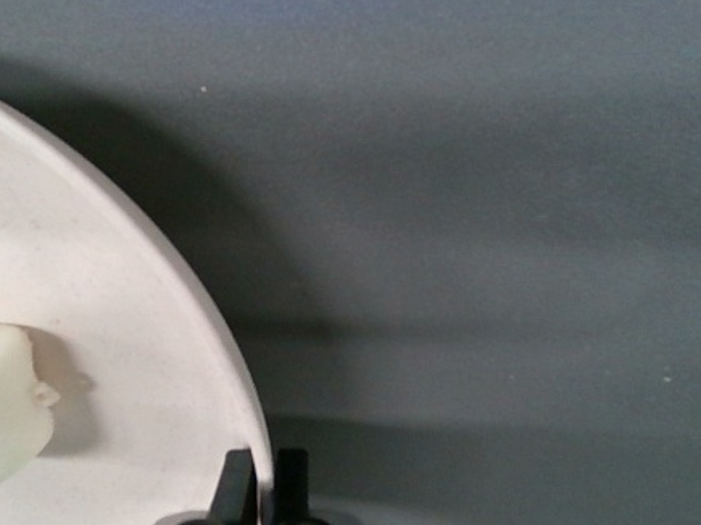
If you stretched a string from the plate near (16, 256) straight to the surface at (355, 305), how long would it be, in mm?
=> That's roughly 83 mm.
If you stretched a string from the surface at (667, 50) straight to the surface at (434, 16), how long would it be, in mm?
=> That's roughly 42 mm.
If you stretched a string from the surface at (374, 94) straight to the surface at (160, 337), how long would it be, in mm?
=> That's roughly 76 mm.
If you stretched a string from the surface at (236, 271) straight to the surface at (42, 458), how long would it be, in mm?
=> That's roughly 88 mm.
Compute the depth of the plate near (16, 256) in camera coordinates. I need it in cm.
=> 14.4 cm from the camera.
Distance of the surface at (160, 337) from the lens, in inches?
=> Estimated at 5.8 in.
